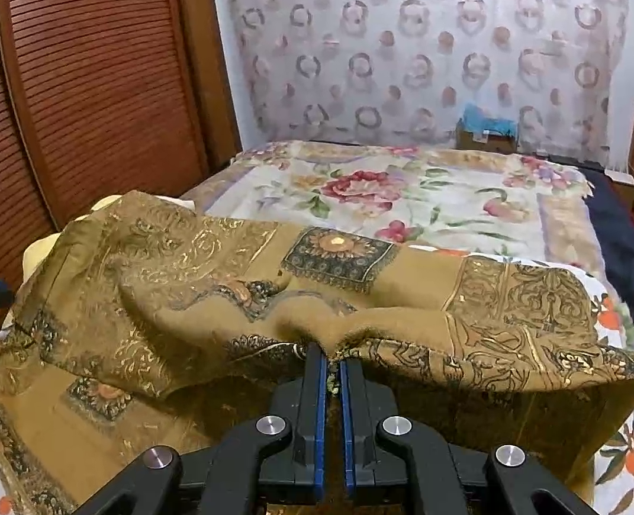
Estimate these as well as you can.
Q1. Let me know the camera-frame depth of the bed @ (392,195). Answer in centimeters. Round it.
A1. 109

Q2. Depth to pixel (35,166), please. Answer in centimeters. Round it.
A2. 75

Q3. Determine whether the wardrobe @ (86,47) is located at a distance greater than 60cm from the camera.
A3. yes

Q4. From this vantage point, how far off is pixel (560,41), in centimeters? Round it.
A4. 130

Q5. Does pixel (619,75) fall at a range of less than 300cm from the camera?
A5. yes

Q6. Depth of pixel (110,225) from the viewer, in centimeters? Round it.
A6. 41

